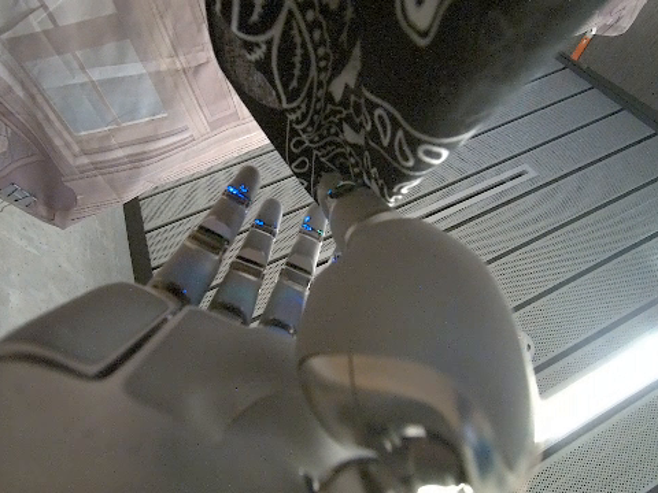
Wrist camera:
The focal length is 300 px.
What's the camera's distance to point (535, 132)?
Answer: 169.9 cm or so.
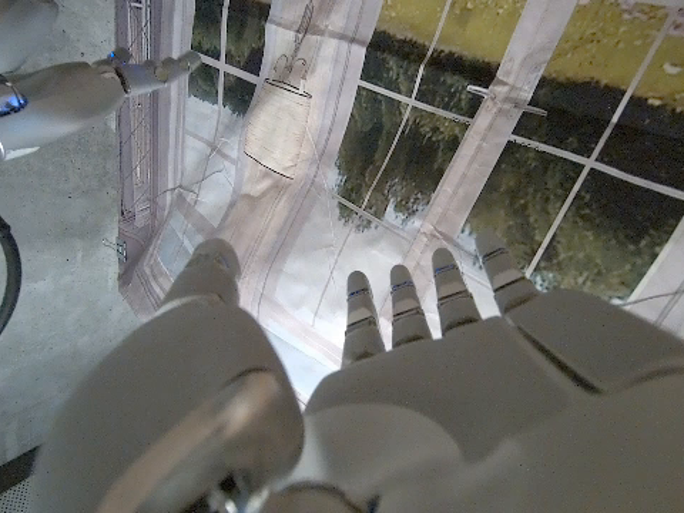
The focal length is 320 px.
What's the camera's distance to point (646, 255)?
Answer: 23.8 cm or so.
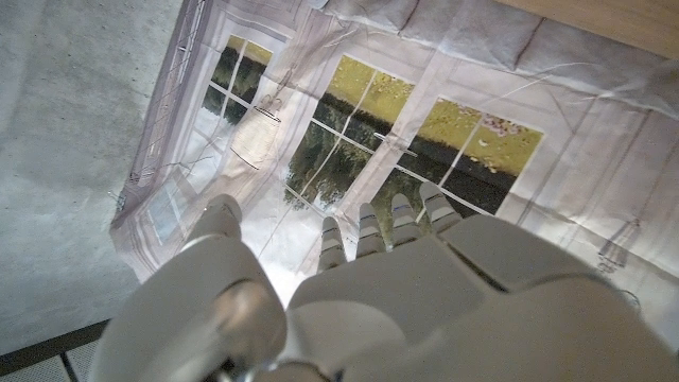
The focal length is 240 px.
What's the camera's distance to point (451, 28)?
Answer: 38.3 cm or so.
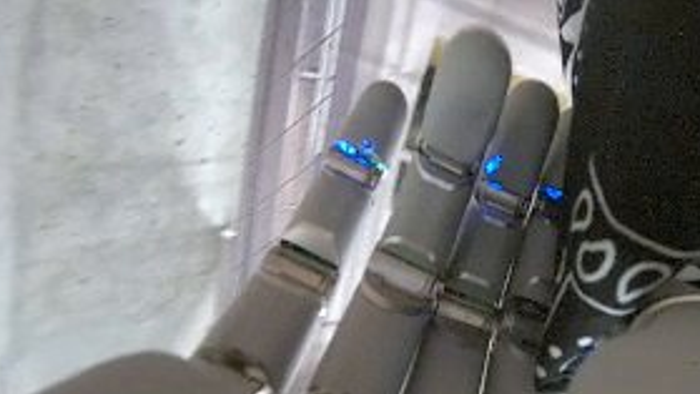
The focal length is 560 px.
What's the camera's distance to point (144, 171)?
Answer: 82.9 cm or so.
